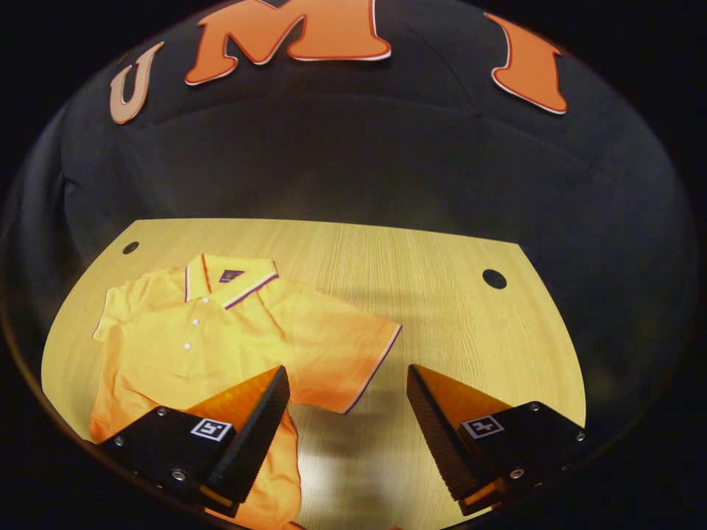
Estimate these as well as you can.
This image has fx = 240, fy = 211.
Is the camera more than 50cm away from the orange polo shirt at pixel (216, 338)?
No

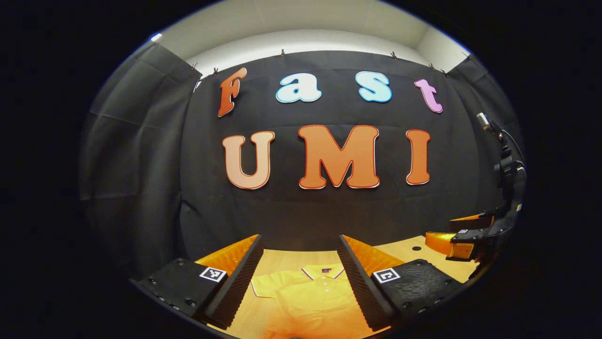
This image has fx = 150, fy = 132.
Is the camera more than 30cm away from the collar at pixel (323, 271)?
Yes

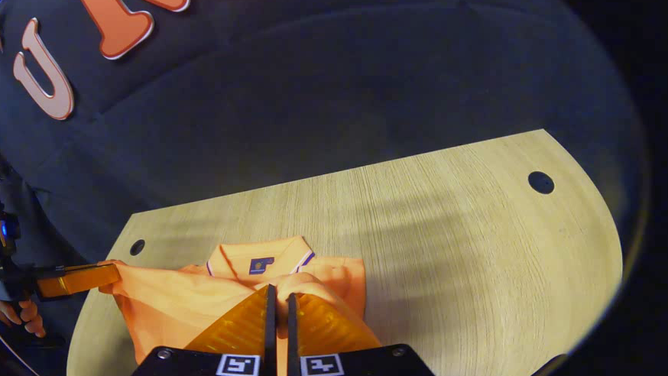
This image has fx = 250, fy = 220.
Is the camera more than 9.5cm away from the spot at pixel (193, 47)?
Yes

